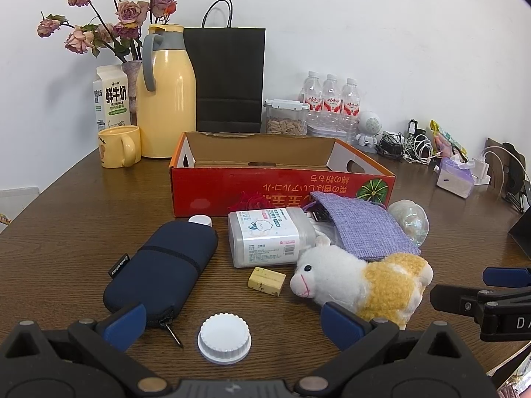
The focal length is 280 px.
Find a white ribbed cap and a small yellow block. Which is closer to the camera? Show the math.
White ribbed cap: at (224, 340), depth ≈ 19.0 cm
Small yellow block: at (265, 280), depth ≈ 25.0 cm
Compare the depths: 19.0 < 25.0
Closer: white ribbed cap
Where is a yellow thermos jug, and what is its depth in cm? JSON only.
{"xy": [166, 102], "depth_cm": 51.9}
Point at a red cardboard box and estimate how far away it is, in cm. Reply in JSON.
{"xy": [224, 173], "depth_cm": 33.0}
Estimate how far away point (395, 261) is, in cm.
21.2
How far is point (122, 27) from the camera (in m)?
0.445
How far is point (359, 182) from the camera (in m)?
0.353
